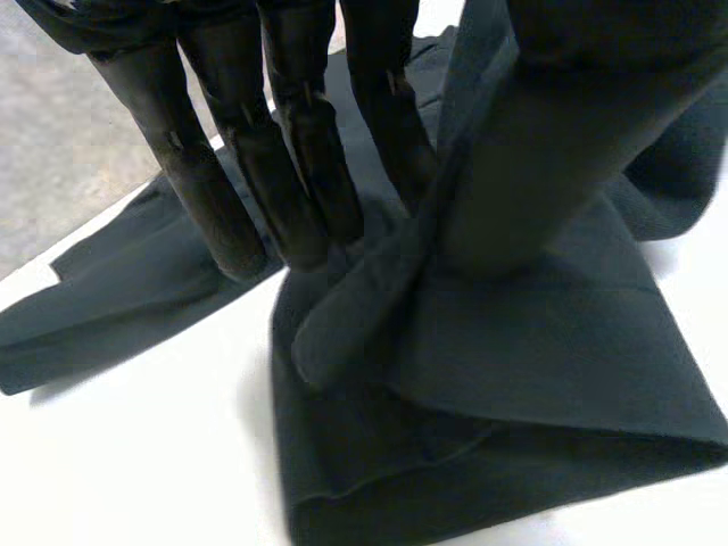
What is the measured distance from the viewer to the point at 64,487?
294 millimetres

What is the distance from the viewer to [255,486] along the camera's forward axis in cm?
26.8

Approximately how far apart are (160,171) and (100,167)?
0.213 feet

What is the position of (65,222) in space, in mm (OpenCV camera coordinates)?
(-343, -62, 507)

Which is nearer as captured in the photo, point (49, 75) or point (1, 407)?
point (1, 407)

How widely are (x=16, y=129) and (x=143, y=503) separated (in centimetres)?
41.6

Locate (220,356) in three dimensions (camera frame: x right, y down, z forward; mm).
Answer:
(-111, 61, 340)

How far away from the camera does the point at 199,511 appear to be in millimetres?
265

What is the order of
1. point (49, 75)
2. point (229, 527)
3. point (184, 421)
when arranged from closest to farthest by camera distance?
point (229, 527) → point (184, 421) → point (49, 75)

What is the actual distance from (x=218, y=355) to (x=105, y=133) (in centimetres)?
34.2

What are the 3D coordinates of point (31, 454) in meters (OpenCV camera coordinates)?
(-0.238, 0.127, 0.315)

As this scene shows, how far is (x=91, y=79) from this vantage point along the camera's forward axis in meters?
0.492

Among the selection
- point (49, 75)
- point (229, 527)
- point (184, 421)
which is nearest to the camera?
point (229, 527)

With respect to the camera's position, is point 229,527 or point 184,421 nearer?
point 229,527

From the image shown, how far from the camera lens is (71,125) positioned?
0.491 metres

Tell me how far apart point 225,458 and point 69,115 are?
429 mm

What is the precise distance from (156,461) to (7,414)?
5.83 inches

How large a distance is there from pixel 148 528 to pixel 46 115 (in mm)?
440

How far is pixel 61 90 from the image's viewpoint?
1.570 feet

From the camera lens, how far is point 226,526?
256mm

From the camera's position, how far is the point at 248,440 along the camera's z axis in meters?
0.289

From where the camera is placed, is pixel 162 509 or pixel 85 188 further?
pixel 85 188

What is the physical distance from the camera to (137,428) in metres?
0.313
